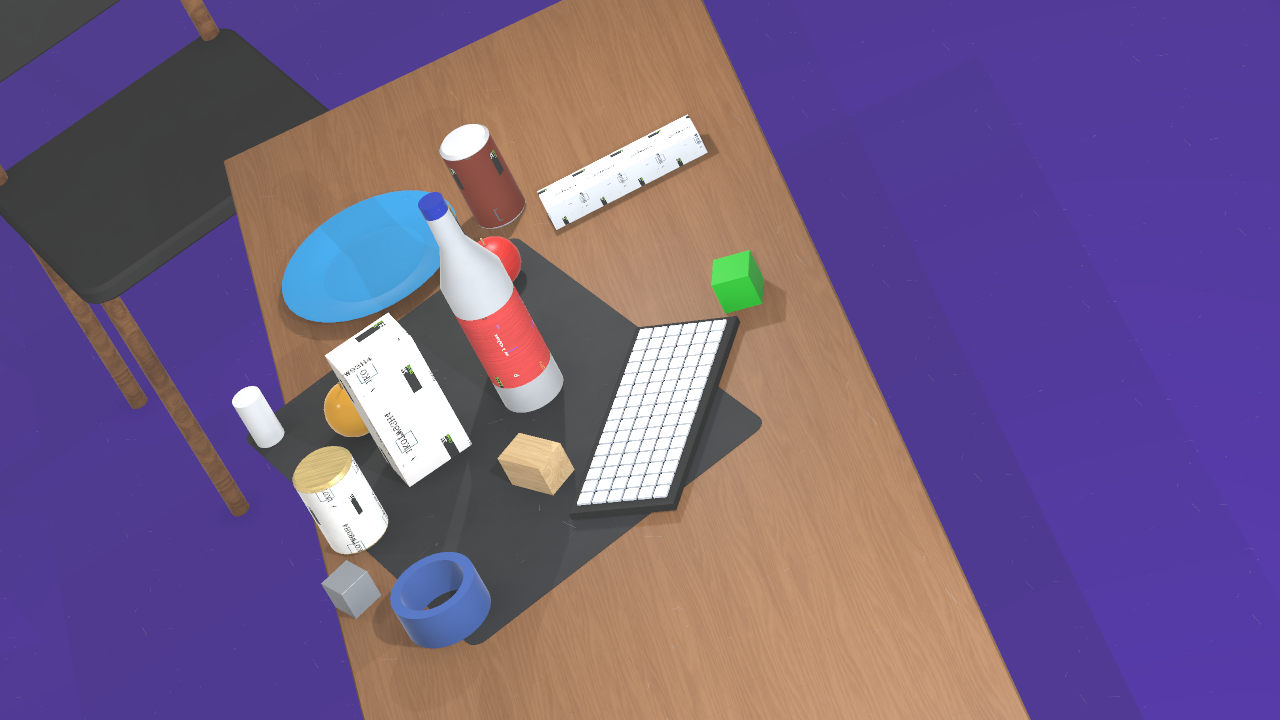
(1) Give the depth of the keyboard at [655, 418] relative to the camera. Report lengths in m.
Solution: 4.7 m.
(2) Find which of the box at [398, 399] and the spot at pixel [225, 658] lies farther from the camera.
Solution: The spot at pixel [225, 658].
(3) Distance, the block at [737, 281] to the keyboard at [655, 418]? Report lengths in m.
Solution: 0.2 m.
(4) please estimate depth for the bottle at [492, 314]
Report lengths in m.
Solution: 4.7 m.
(5) what is distance of the block at [737, 281] to the camera
Report lengths in m.
Solution: 4.7 m.
(6) How far does the camera sit from the spot at pixel [369, 313]? Report lengths in m.
Solution: 5.0 m.
(7) Farther one, the spot at pixel [249, 569] or the spot at pixel [323, 303]?
Solution: The spot at pixel [249, 569].
(8) Estimate the camera's range to the spot at pixel [583, 148]. Report lengths in m.
Solution: 5.1 m.
